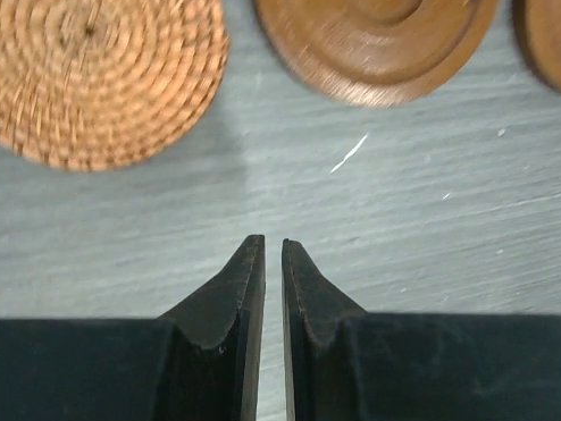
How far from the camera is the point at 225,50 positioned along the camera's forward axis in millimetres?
176

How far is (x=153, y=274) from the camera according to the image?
8.19 inches

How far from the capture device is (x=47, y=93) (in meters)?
0.166

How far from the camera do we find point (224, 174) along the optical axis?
199 mm

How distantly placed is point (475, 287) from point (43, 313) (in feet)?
0.747

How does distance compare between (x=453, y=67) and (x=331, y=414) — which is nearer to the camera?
(x=331, y=414)

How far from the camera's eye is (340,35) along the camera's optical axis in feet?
0.594

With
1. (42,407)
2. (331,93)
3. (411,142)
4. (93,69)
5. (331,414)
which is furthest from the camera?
(411,142)

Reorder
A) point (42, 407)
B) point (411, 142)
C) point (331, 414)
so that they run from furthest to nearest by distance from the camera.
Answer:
point (411, 142) → point (331, 414) → point (42, 407)

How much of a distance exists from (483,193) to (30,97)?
0.218 m

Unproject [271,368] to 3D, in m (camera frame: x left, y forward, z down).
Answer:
(0.005, 0.244, 0.085)

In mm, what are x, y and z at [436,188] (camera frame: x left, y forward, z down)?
(-80, 229, -11)

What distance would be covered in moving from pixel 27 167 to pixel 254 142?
94 mm

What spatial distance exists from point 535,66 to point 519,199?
72mm

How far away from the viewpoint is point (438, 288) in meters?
0.253

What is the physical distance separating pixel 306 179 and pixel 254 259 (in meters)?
0.094

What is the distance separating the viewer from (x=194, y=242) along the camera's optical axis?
207 mm

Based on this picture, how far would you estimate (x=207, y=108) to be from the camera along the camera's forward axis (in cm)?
18.3

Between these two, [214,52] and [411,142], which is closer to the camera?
[214,52]

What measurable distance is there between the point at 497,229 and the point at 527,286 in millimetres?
49

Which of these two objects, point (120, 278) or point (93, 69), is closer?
point (93, 69)

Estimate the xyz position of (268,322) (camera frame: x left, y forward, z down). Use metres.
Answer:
(0.006, 0.233, 0.058)

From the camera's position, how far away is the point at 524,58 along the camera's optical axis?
21.2 cm
